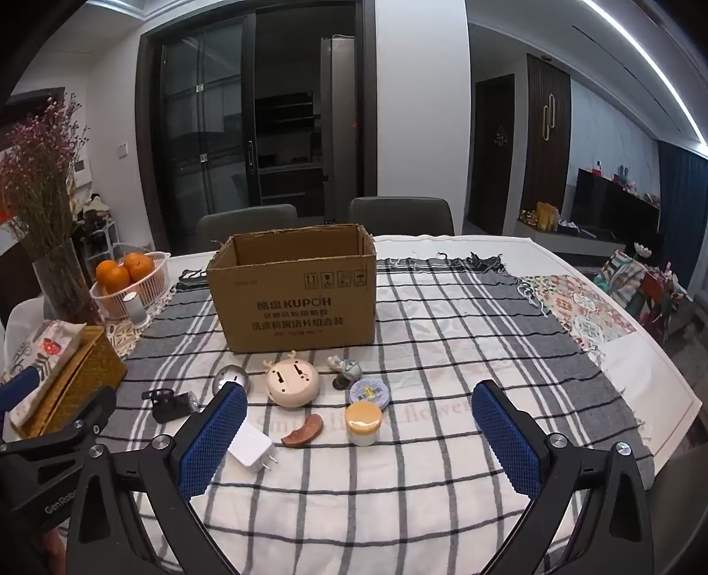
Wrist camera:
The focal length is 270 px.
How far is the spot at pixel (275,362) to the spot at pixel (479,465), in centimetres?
roughly 31.6 cm
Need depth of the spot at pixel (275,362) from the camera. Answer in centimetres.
roughly 39.5 cm
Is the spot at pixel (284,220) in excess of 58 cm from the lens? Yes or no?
yes
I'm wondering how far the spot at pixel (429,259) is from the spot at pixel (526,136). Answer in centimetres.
roughly 260.1 cm
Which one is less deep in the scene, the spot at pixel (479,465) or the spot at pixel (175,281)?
the spot at pixel (479,465)
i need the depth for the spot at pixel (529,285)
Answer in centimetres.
roughly 58.4 cm
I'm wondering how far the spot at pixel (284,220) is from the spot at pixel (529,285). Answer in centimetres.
roughly 73.2 cm
